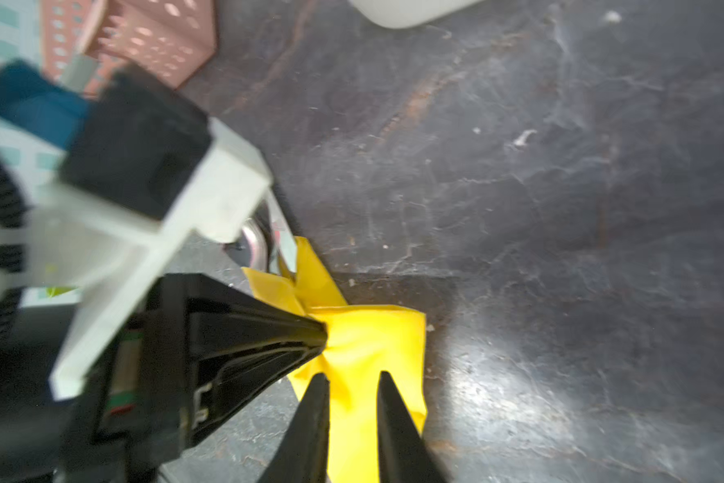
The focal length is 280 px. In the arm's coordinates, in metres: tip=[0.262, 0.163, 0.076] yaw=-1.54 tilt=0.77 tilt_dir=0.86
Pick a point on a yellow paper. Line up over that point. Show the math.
Yellow paper: pixel (375, 340)
Spot straight below the gripper: (408, 347)
Error right in the image ~ -0.020 m
Error up in the image ~ 0.000 m
Image right, in the arm's axes = (cos(yaw), sin(yaw)) = (cos(-1.54), sin(-1.54)) = (0.031, -1.000)
Image up, in the arm's axes = (-sin(yaw), cos(yaw)) = (1.000, 0.031)
Move = error right * image right + error up * image up = -0.020 * (0.031, -1.000) + 0.000 * (1.000, 0.031) = (-0.001, 0.020) m
Goal = tip + move = (0.262, 0.163) + (-0.001, 0.020) = (0.261, 0.183) m
Length of the move = sqrt((-0.001)**2 + 0.020**2) = 0.02002 m
Lined up already (within 0.02 m)? 0.02002 >= 0.02, so no
